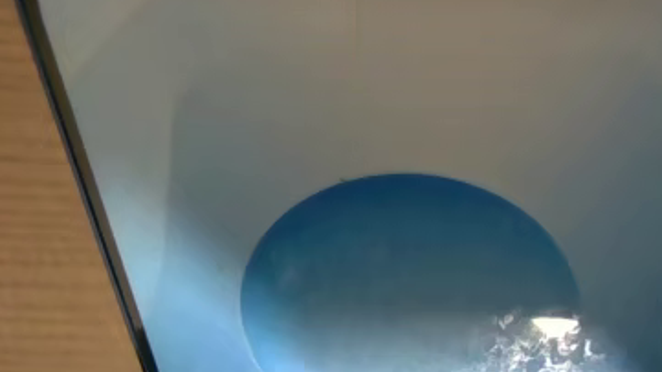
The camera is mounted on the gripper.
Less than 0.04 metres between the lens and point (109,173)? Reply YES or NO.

NO

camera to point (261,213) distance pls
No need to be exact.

0.08 metres from the camera.

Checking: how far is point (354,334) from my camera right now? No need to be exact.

Somewhere near 0.08 metres.

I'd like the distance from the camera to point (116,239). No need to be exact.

That's 0.08 metres.

